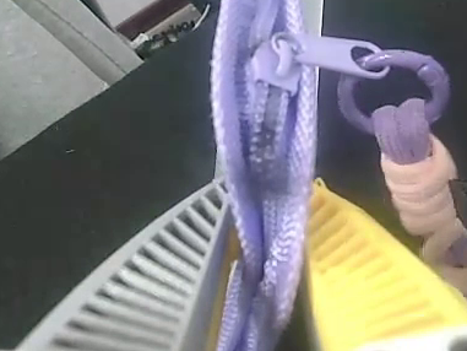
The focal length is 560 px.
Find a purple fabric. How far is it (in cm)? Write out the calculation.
Position in the image: (265, 122)
Opposite edges: (213, 117), (315, 123)
Size in the image = sqrt((315 - 213)^2 + (123 - 117)^2) = 102 px
Physical size ≈ 2.0 cm
Distance = focal length * physical size / size in the image = 560 * 2.0 / 102 = 11.0 cm
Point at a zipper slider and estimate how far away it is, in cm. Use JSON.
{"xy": [278, 60], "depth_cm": 11.2}
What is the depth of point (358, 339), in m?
0.085
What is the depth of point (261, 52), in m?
0.113
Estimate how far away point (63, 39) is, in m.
0.563
